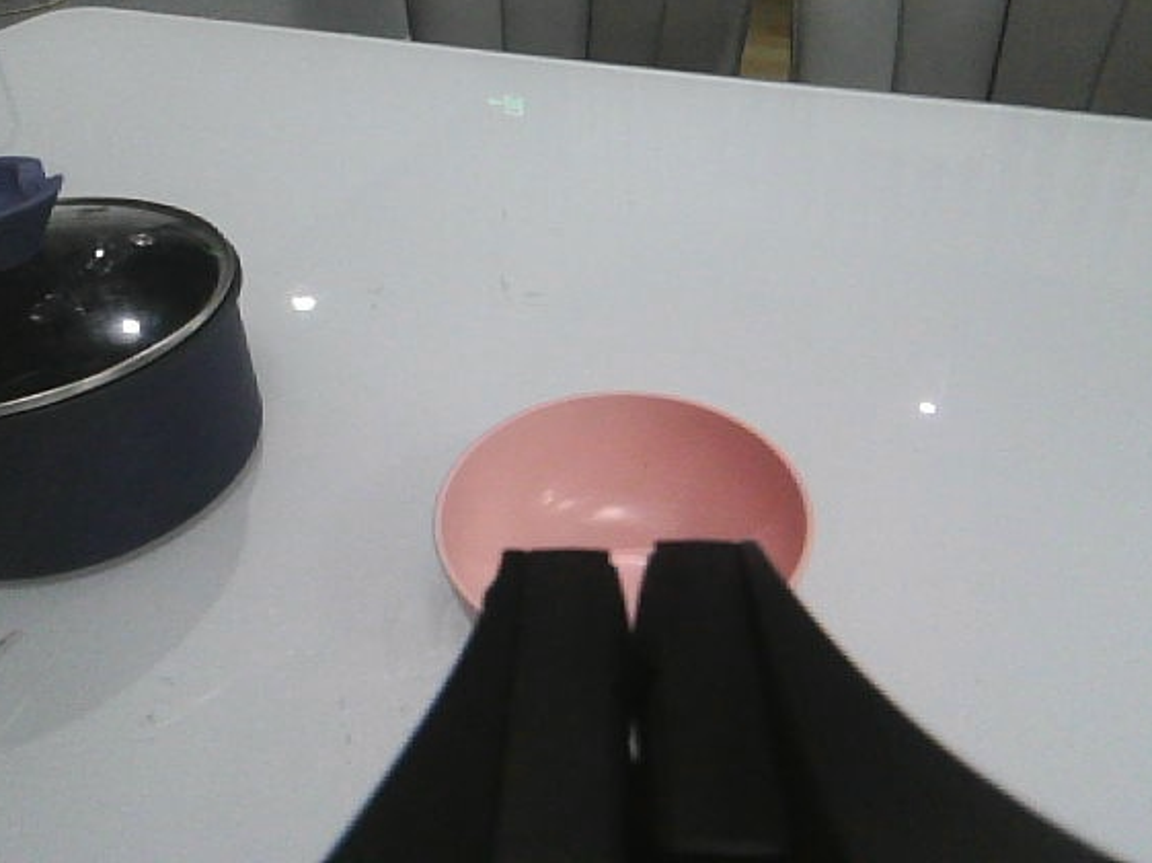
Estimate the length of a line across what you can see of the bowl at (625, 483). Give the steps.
Real span ≈ 13.0 cm
Opposite edges: (438, 505), (808, 505)
Span in pixels = 808 − 438 = 370 px
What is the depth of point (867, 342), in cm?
55.0
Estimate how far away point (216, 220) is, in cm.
66.9
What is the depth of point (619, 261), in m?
0.623
